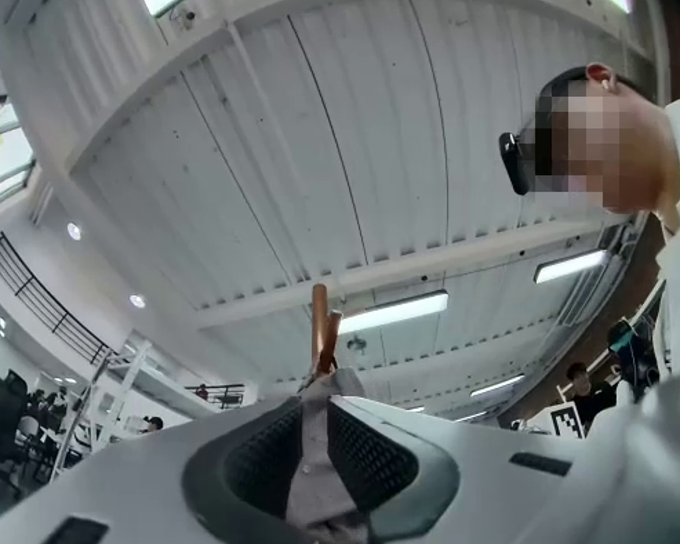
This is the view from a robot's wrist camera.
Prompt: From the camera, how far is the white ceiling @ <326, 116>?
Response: 1.17 m

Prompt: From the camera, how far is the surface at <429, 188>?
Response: 1.50 m

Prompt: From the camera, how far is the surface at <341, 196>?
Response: 1.49 m

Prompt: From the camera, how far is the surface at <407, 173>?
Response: 1.42 m

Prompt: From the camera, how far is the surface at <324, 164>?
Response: 1.34 m

